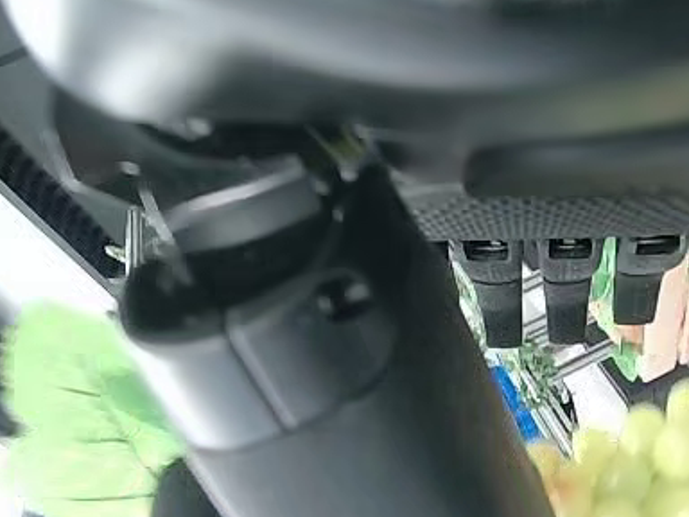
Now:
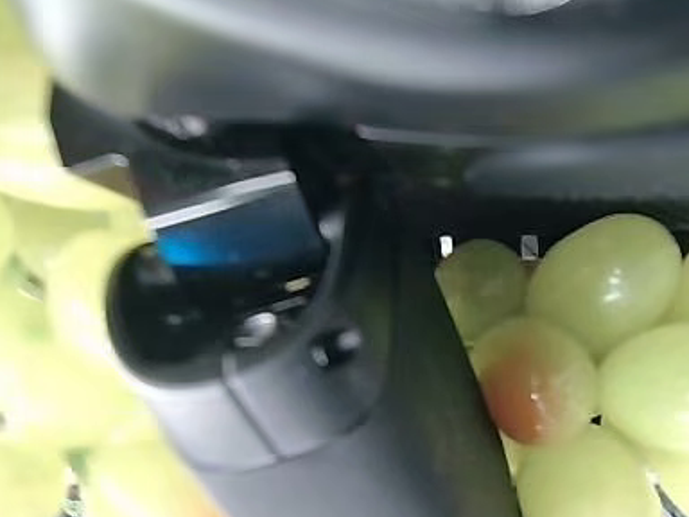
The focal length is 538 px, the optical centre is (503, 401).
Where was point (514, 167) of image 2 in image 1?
on the gripper
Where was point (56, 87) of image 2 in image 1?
on the gripper
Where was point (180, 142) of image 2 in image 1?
on the gripper
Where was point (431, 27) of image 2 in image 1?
on the gripper
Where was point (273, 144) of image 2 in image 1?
on the gripper
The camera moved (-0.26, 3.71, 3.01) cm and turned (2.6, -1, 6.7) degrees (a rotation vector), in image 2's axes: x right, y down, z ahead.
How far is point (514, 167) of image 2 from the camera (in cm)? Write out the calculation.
Same point in image 1: it moves with the camera, so can't triangulate
Estimated depth ≈ 5.9 cm
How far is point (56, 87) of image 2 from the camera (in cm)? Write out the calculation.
Same point in image 1: it moves with the camera, so can't triangulate
Estimated depth ≈ 5.0 cm
